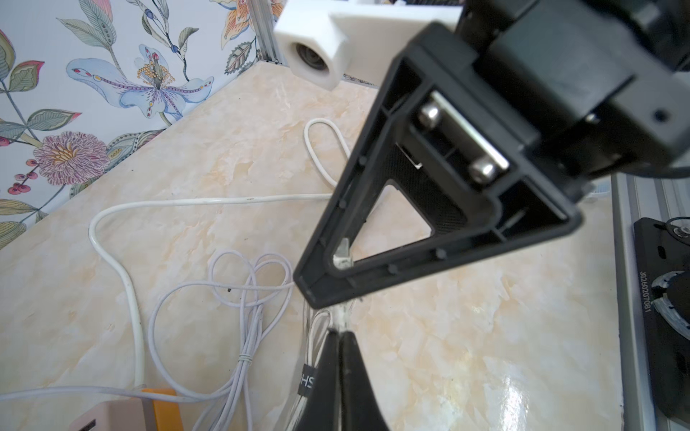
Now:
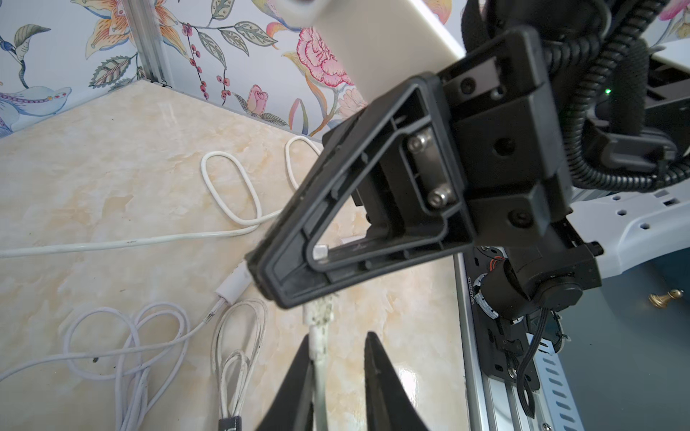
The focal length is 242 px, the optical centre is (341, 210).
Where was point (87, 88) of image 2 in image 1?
[223, 75]
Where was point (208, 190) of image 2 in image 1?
[310, 156]
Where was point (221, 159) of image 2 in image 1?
[321, 126]
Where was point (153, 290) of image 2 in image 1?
[267, 242]
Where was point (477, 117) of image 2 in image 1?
moved
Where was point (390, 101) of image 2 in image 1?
moved
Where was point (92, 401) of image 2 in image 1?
[227, 320]
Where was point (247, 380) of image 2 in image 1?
hidden
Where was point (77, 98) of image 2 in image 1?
[218, 85]
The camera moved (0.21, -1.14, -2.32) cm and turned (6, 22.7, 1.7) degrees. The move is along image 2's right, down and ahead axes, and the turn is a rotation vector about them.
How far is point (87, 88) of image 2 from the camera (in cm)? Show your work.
In image 1: (223, 75)
Lens distortion: small, but non-square pixels can throw off triangulation
Depth ≈ 47.4 cm
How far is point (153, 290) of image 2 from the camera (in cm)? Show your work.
In image 1: (267, 242)
Lens distortion: small
Without the rotation = (267, 242) rotated by (-6, -22.7, -1.7) degrees = (138, 284)
Disparity in x = 138 − 153 = -15 px
Pixels from centre = 138 − 341 = -203 px
Depth = (focal length × move right − pixels from centre × move ahead) ÷ disparity = (242 × 0.21 − (-203) × (-2.32)) ÷ (-15) = (50.82 − 470.96) ÷ (-15) = -420.14 ÷ (-15) = 28.0 cm
